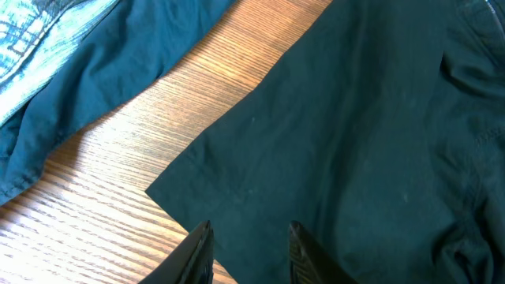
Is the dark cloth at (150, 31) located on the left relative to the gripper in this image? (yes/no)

Yes.

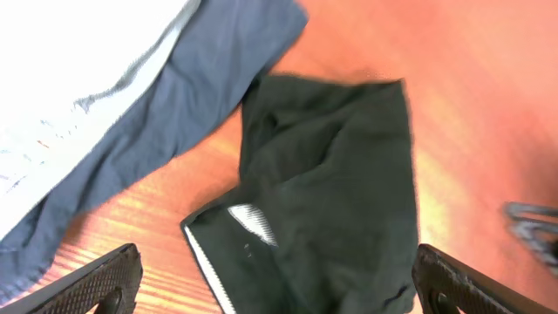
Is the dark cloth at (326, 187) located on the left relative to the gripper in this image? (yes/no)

No.

